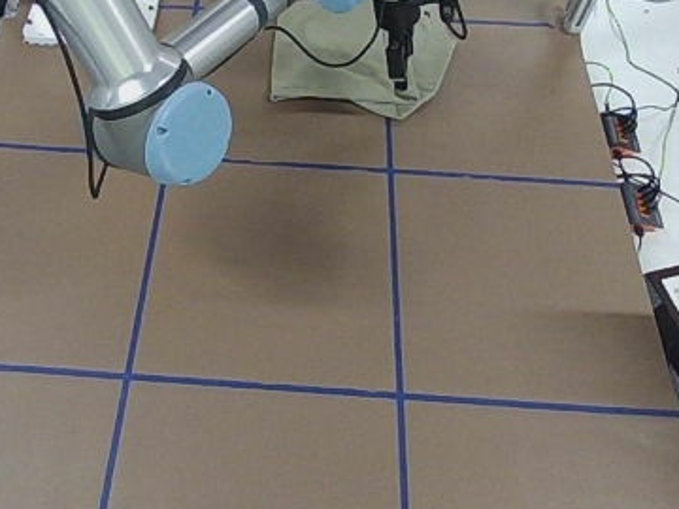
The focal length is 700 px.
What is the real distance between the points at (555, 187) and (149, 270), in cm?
71.5
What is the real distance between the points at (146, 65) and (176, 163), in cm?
10.9
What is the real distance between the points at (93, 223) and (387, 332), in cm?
51.4
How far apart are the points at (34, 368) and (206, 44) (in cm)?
53.8
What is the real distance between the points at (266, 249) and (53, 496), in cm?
47.4
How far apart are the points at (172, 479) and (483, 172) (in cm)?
73.0
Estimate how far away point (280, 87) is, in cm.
133.1
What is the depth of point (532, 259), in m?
1.141
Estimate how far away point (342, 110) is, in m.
1.319
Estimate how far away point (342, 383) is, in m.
1.016
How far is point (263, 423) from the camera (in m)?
0.986
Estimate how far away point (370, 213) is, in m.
1.194
